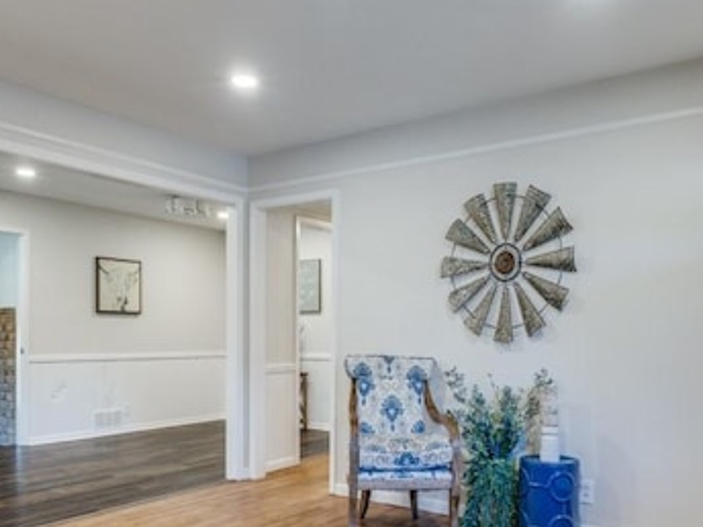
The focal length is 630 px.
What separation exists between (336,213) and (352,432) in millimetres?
1694

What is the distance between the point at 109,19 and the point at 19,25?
0.43 metres

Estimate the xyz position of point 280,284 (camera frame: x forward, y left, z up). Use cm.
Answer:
(527, 59, -20)

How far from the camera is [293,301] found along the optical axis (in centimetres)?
543

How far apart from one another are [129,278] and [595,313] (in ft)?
17.7

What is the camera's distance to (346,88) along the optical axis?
372 centimetres

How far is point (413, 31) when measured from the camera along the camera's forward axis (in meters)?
3.04

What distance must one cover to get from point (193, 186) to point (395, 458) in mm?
2504

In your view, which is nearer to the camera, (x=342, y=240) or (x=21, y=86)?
(x=21, y=86)

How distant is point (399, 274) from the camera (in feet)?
14.0

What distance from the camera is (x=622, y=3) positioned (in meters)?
2.78

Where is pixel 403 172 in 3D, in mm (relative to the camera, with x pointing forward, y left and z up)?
(4321, -345, 585)

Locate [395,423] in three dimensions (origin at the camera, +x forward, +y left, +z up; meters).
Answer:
(3.78, -0.27, -1.00)

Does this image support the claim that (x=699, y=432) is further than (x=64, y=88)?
No

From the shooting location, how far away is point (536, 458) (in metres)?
3.35

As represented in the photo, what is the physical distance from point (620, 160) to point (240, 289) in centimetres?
283

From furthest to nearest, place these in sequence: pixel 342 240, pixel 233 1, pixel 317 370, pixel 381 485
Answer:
pixel 317 370 > pixel 342 240 > pixel 381 485 > pixel 233 1

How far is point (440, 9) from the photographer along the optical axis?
2835 mm

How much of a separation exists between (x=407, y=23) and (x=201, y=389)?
19.7 ft

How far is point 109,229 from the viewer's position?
708 centimetres

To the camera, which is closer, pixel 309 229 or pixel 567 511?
pixel 567 511

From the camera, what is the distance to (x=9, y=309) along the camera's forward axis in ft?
21.0

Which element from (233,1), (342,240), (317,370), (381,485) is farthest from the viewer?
(317,370)
